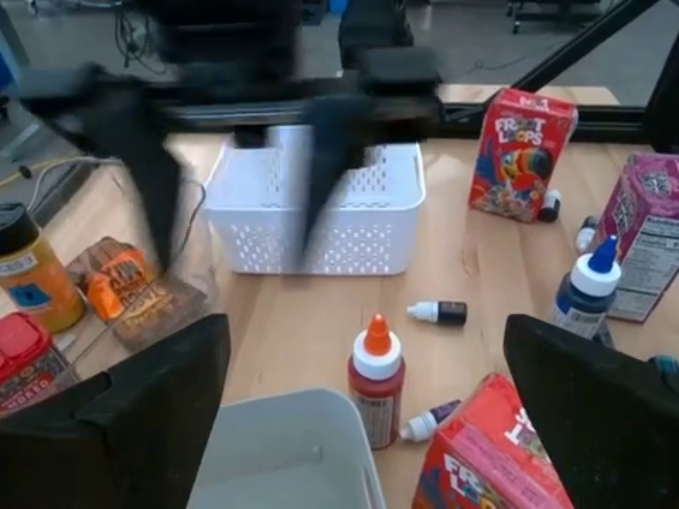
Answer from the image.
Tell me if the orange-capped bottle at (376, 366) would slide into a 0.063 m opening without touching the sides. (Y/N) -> Y
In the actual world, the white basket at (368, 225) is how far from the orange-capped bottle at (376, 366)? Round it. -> Estimated: 0.16 m.
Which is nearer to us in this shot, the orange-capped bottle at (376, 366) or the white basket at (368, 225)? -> The orange-capped bottle sits closer.
